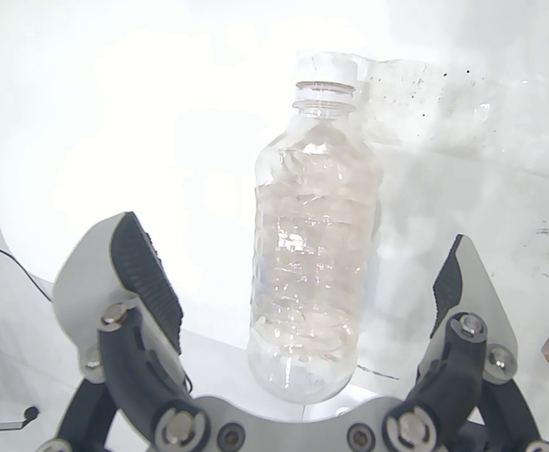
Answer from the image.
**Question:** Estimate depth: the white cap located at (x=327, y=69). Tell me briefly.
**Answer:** From the lens, the white cap located at (x=327, y=69) is about 13.5 cm away.

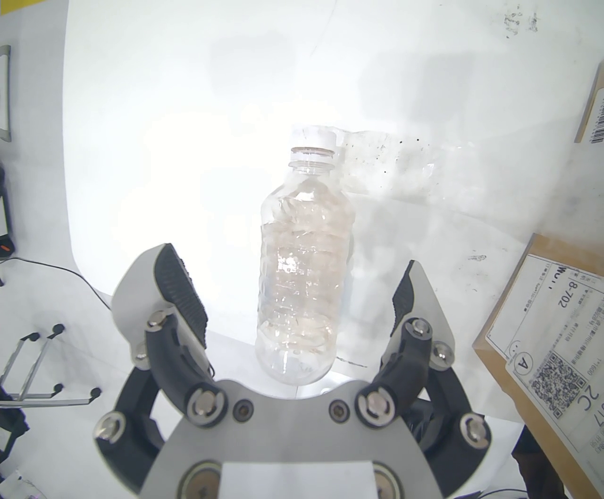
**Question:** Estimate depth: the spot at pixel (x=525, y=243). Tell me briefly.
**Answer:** From the lens, the spot at pixel (x=525, y=243) is about 16.2 cm away.

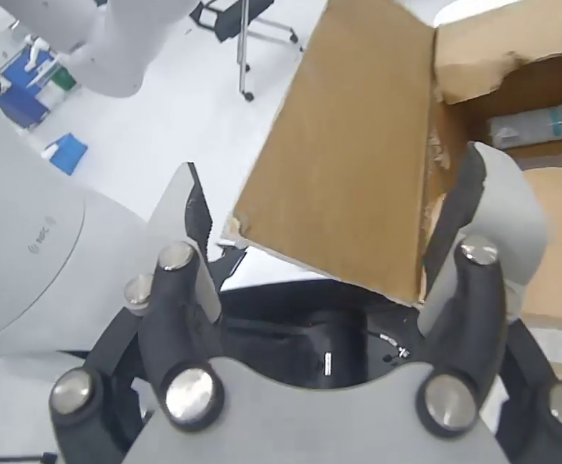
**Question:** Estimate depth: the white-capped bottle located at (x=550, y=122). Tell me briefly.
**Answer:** From the lens, the white-capped bottle located at (x=550, y=122) is about 31.0 cm away.

